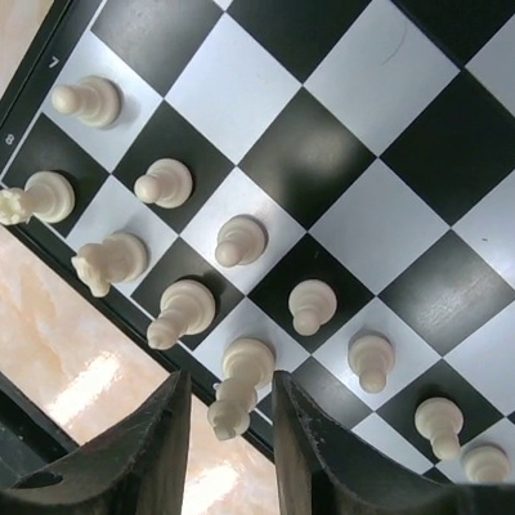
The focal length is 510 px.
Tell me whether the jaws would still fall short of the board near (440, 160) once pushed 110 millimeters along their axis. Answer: nope
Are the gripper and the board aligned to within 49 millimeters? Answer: nope
